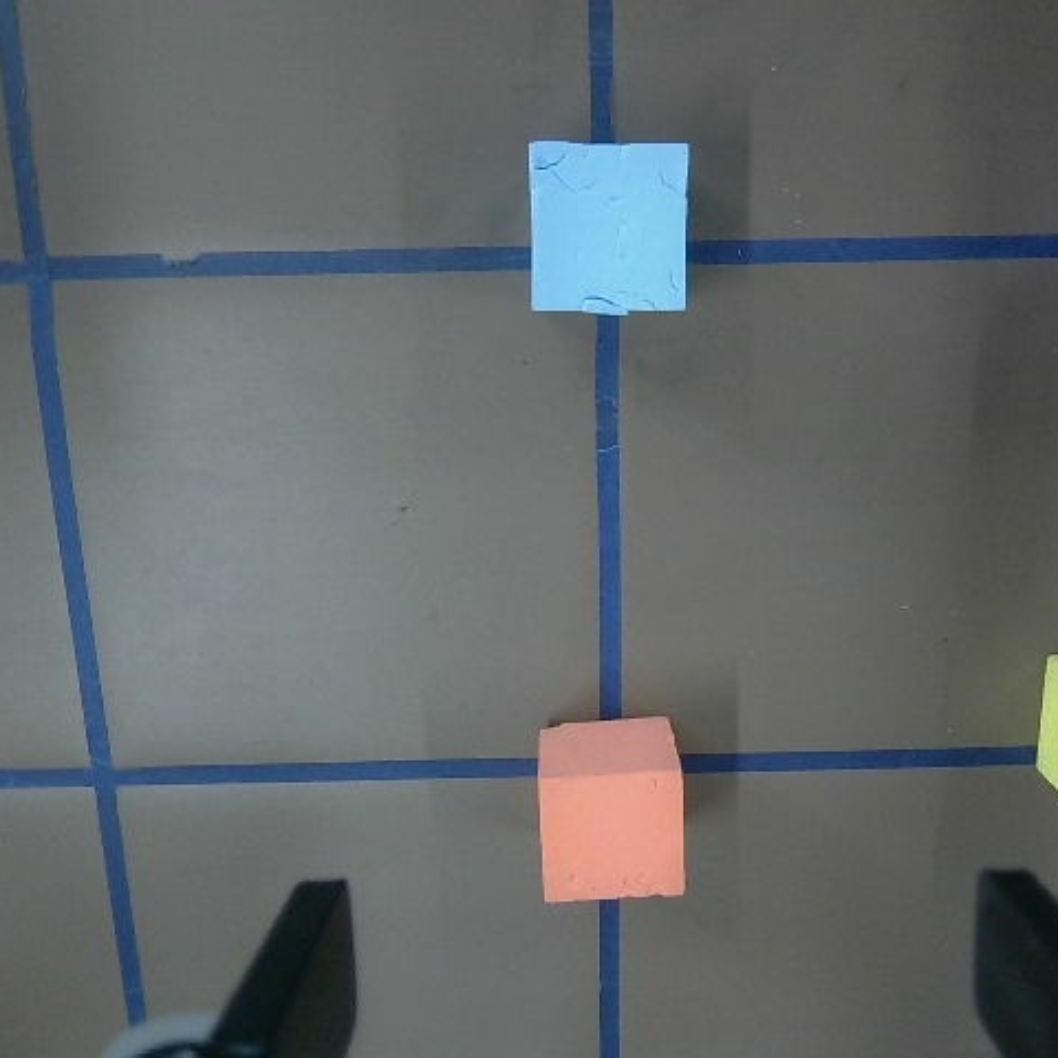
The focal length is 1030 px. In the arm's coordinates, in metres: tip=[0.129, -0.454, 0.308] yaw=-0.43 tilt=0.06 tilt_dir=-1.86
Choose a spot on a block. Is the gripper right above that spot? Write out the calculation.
Block: pixel (605, 199)
Going straight down, the gripper lands at: (603, 538)
Offset right in the picture ≈ 0.002 m
Offset up in the picture ≈ 0.140 m
Picture right, in the arm's axes = (cos(yaw), sin(yaw)) = (cos(-0.43), sin(-0.43)) = (0.909, -0.417)
Picture up, in the arm's axes = (-sin(yaw), cos(yaw)) = (0.417, 0.909)
Move = offset right · picture right + offset up · picture up = 0.002 · (0.909, -0.417) + 0.140 · (0.417, 0.909) = (0.060, 0.126) m
New position = tip + move = (0.129, -0.454) + (0.060, 0.126) = (0.189, -0.328) m
Length of the move = √(0.060² + 0.126²) = 0.140 m
Lined up (within 0.02 m)? 0.140 ≥ 0.02, so no
